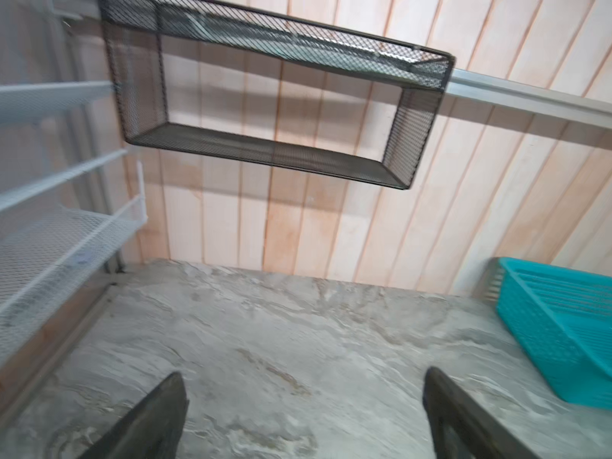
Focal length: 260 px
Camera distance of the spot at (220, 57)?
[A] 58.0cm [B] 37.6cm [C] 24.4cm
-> B
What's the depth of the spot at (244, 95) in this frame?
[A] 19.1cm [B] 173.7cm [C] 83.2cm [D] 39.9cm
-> D
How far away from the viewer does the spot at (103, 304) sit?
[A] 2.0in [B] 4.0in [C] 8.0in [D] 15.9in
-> D
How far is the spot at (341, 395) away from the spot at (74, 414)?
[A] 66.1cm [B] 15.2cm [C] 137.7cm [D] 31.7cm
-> D
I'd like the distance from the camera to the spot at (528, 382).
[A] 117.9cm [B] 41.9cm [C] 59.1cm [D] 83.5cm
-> B
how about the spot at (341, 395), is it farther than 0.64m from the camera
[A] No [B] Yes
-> A
